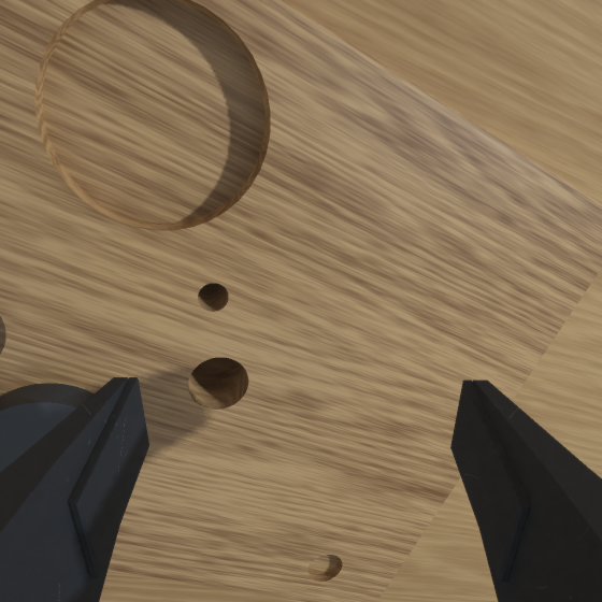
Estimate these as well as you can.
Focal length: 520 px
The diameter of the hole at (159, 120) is 5.0 centimeters.
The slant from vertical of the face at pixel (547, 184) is 90 degrees.
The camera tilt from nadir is 26 degrees.
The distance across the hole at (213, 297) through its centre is 0.8 centimeters.
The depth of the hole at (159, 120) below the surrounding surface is 0.8 centimeters.
